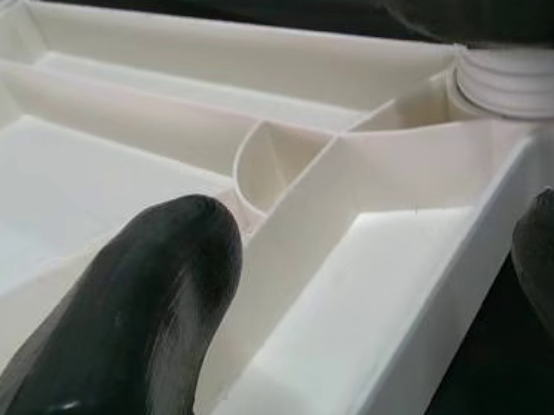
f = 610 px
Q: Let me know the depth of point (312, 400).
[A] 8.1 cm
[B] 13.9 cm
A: [B]
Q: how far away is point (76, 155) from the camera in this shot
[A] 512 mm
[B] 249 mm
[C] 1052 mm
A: [B]
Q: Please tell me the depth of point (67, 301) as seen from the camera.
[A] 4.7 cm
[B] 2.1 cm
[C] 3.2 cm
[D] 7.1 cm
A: [D]
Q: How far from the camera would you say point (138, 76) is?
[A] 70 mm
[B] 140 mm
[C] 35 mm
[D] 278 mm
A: [D]
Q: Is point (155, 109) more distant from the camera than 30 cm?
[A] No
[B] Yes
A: [A]
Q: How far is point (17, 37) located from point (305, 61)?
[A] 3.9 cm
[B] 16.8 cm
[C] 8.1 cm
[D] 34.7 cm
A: [B]
